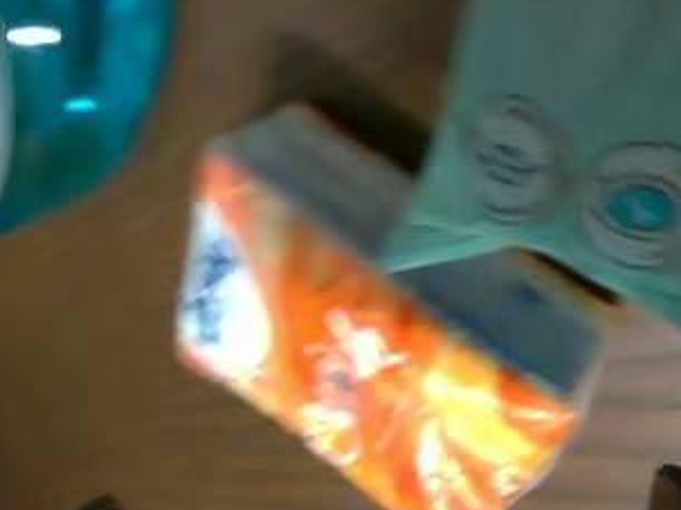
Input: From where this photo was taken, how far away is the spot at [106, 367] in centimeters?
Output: 23.3 cm
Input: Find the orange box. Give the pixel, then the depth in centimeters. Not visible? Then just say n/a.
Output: [387, 349], 11.4 cm
